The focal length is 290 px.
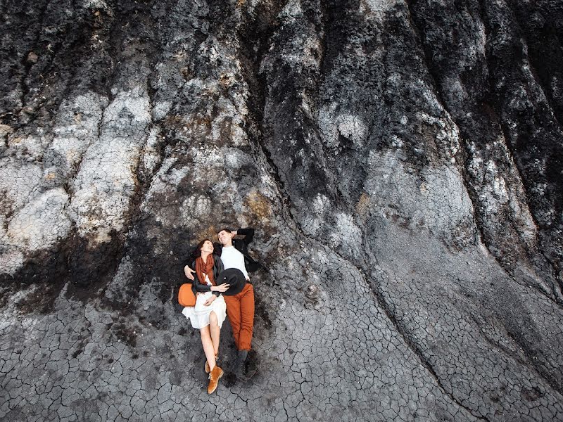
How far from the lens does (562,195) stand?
204 inches

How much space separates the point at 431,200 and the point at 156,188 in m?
4.48

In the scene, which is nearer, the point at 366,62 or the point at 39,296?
the point at 39,296

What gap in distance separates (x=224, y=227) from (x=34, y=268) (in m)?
2.65

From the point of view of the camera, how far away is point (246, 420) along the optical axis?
3356mm

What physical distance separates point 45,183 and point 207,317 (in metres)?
3.27

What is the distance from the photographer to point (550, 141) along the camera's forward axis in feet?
17.7

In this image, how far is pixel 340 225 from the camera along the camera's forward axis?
4847 mm

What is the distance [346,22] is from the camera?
5750 millimetres

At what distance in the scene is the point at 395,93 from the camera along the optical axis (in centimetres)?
548

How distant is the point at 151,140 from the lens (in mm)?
4773

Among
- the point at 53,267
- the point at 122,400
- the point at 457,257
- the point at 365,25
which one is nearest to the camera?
the point at 122,400

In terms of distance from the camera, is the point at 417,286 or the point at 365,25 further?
the point at 365,25

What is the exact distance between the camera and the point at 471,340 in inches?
163

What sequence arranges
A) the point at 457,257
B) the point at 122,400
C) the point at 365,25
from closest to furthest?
the point at 122,400 < the point at 457,257 < the point at 365,25

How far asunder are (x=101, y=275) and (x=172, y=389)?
1.86 metres

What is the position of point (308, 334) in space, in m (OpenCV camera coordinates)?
(0.36, 1.68, 4.01)

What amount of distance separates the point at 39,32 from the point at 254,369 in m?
6.54

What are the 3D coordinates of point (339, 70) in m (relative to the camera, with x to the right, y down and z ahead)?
(1.08, -2.64, 5.56)

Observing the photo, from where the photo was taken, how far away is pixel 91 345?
3626 mm

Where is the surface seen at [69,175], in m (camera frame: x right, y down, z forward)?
(-3.32, -0.55, 4.45)

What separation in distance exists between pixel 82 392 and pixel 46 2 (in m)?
6.41

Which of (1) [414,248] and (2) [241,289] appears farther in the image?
(1) [414,248]
